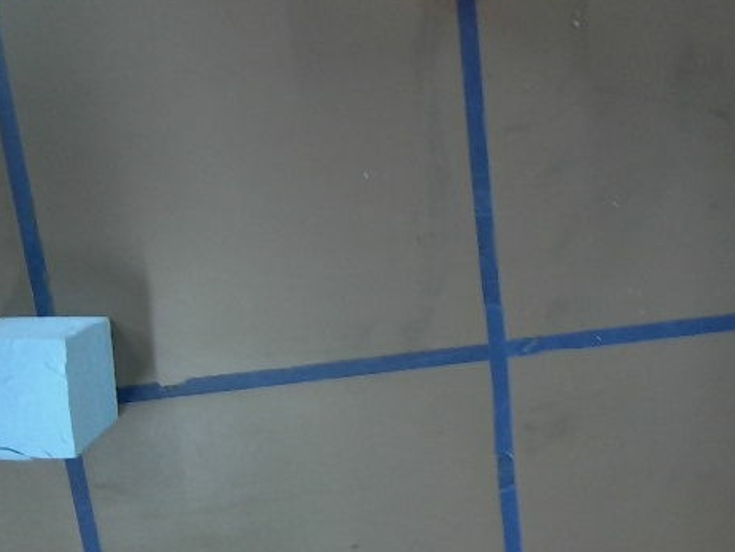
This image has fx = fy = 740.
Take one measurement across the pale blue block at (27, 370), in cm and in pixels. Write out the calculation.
Physical size ≈ 7.4 cm
Endpoints: (24, 318), (34, 458)
Size in the image = √((34 − 24)² + (458 − 318)²) = 140 px
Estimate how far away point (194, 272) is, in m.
0.40
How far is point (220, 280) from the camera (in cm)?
40.3
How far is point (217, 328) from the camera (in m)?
0.41
